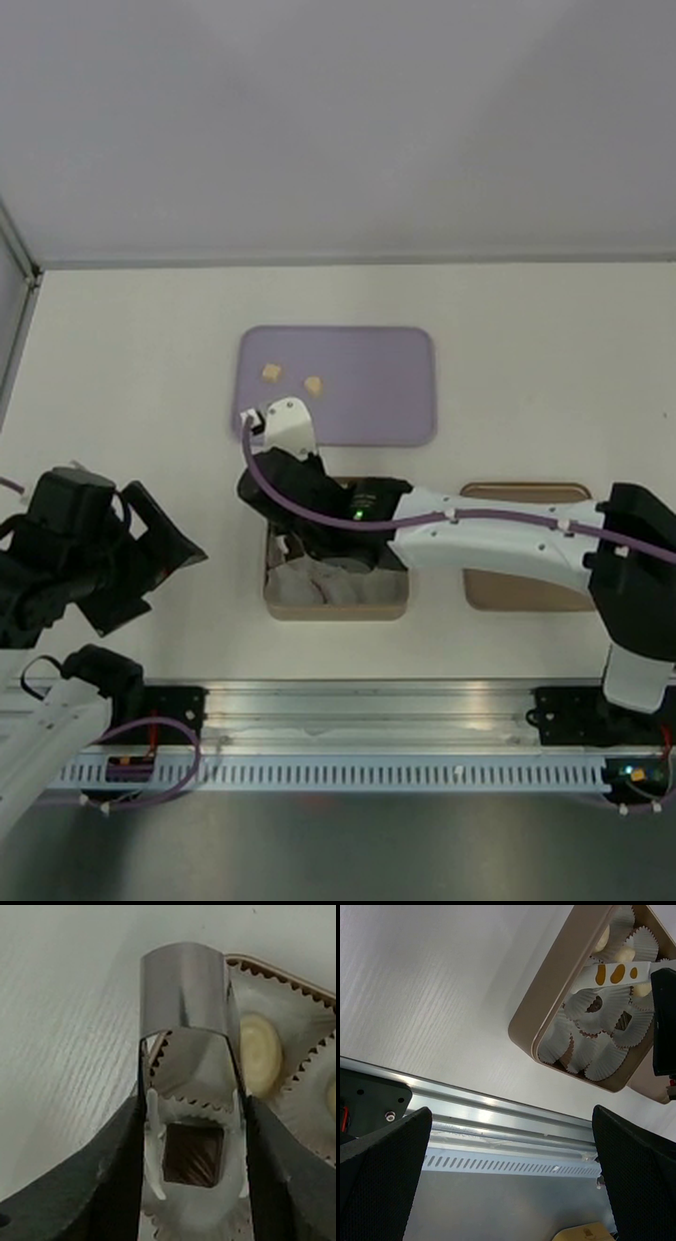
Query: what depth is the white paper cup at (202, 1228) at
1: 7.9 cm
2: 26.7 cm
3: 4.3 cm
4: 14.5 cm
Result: 2: 26.7 cm
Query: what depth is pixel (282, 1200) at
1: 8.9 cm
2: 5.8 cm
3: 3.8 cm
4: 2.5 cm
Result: 1: 8.9 cm
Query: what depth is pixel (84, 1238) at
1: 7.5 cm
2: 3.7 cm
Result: 1: 7.5 cm
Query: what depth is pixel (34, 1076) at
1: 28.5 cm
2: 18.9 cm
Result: 1: 28.5 cm
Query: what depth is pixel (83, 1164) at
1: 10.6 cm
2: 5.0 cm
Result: 1: 10.6 cm
